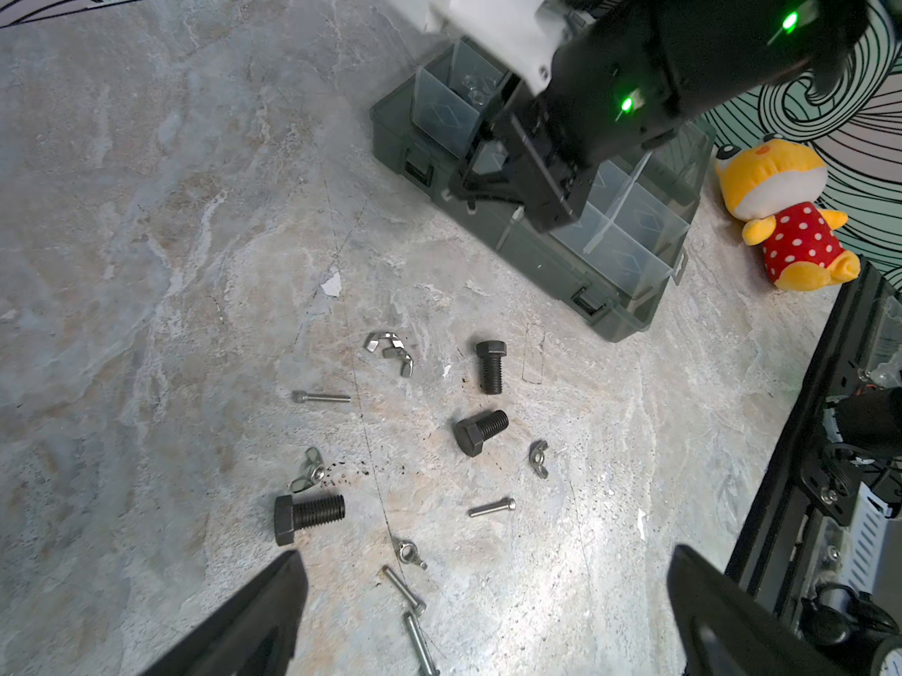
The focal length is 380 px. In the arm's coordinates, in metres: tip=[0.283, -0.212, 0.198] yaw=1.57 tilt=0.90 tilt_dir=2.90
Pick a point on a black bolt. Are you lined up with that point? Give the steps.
Black bolt: at (295, 515)
Spot straight below the gripper: (412, 530)
Gap right in the picture ≈ -0.074 m
Gap up in the picture ≈ 0.010 m
Picture right, in the arm's axes = (cos(yaw), sin(yaw)) = (cos(1.57), sin(1.57)) = (0.001, 1.000)
Picture up, in the arm's axes = (-sin(yaw), cos(yaw)) = (-1.000, 0.001)
Move = gap right × picture right + gap up × picture up = -0.074 × (0.001, 1.000) + 0.010 × (-1.000, 0.001) = (-0.010, -0.074) m
New position = tip + move = (0.283, -0.212) + (-0.010, -0.074) = (0.273, -0.286) m
Length of the move = √((-0.010)² + (-0.074)²) = 0.075 m
Lined up (within 0.02 m)? 0.075 ≥ 0.02, so no
